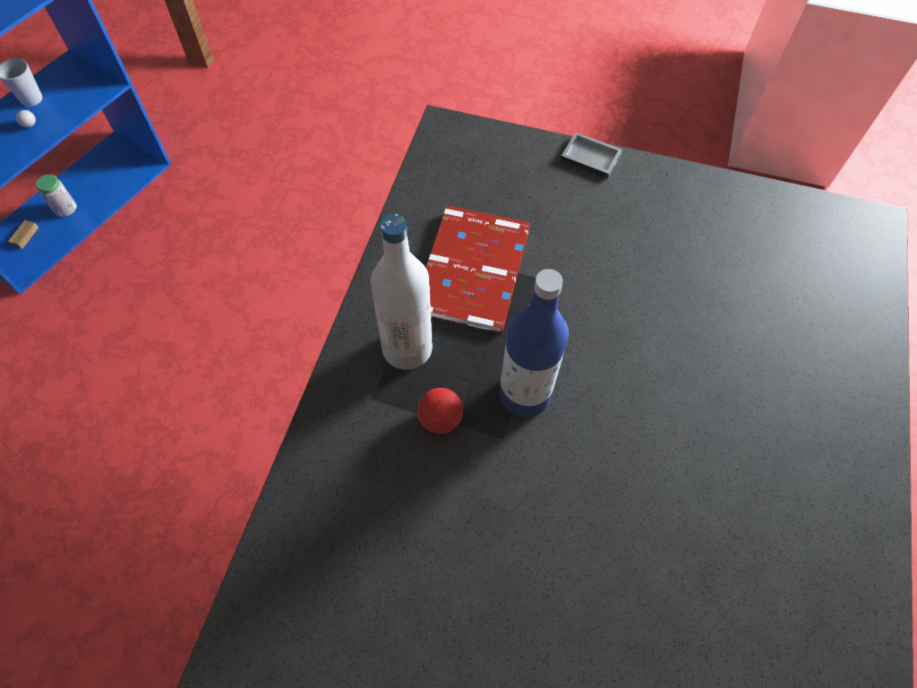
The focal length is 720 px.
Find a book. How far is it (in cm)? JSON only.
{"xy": [475, 267], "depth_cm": 115.8}
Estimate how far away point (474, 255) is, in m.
1.169
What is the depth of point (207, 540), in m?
1.576
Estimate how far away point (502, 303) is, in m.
1.127
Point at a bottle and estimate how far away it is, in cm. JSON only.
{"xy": [534, 349], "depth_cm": 88.3}
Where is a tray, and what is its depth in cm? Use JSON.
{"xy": [591, 155], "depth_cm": 129.3}
